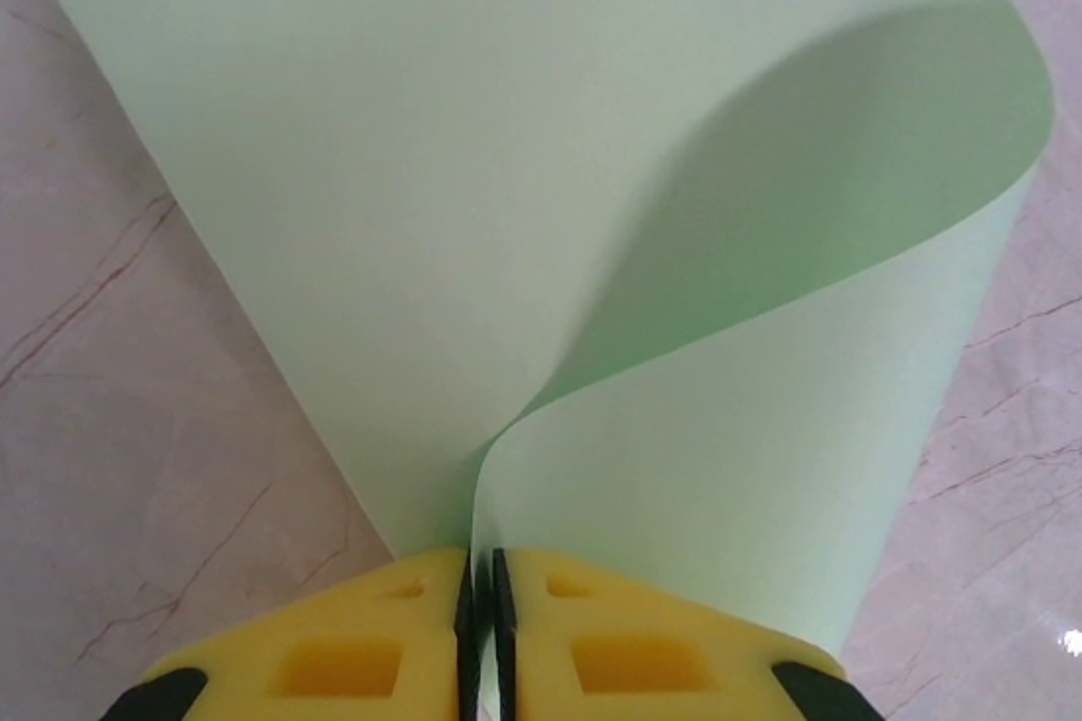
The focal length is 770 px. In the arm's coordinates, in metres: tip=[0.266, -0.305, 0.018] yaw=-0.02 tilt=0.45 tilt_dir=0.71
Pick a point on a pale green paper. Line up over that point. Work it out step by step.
Pale green paper: pixel (635, 135)
Spot straight below the gripper: (482, 580)
Offset right in the image ~ 0.018 m
Offset up in the image ~ 0.053 m
Image right, in the arm's axes = (cos(yaw), sin(yaw)) = (cos(-0.02), sin(-0.02)) = (1.000, -0.020)
Image up, in the arm's axes = (-sin(yaw), cos(yaw)) = (0.020, 1.000)
Move = offset right * image right + offset up * image up = 0.018 * (1.000, -0.020) + 0.053 * (0.020, 1.000) = (0.019, 0.053) m
New position = tip + move = (0.266, -0.305) + (0.019, 0.053) = (0.285, -0.252) m
Distance to move = sqrt(0.019**2 + 0.053**2) = 0.056 m
Lined up to begin with (within 0.02 m)? 0.056 >= 0.02, so no
